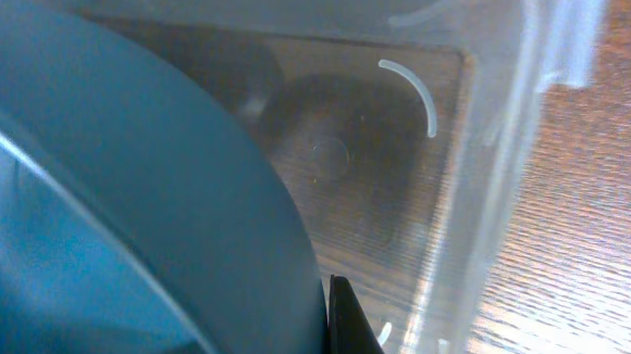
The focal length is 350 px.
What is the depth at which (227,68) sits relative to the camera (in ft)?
0.59

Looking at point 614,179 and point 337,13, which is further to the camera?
point 337,13

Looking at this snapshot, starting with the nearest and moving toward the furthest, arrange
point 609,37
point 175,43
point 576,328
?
1. point 609,37
2. point 576,328
3. point 175,43

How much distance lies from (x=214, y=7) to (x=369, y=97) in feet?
0.30

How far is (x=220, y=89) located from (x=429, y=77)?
10.4cm

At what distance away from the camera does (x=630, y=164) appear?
12.5cm

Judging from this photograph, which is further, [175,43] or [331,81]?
[175,43]

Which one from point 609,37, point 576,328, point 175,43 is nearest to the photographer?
point 609,37

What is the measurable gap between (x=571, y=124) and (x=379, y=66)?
0.247ft

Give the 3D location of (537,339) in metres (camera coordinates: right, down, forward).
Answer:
(0.091, 0.067, 0.147)

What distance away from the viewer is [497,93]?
0.448 feet

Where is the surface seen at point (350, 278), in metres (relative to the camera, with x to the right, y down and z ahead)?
(0.017, 0.050, 0.174)

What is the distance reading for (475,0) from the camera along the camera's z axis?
133mm

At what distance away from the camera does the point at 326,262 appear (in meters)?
0.18

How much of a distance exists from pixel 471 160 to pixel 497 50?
0.04 meters

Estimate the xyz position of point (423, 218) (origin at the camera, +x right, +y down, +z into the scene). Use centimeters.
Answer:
(4.7, 1.8, 15.5)

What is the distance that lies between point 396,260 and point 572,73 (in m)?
0.10

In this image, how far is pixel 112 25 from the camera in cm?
20.4

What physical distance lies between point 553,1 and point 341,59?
0.264 feet

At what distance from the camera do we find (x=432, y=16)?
0.459 ft

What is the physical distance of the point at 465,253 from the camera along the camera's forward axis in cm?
15.2

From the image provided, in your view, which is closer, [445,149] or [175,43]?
[445,149]

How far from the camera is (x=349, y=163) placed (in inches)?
6.44
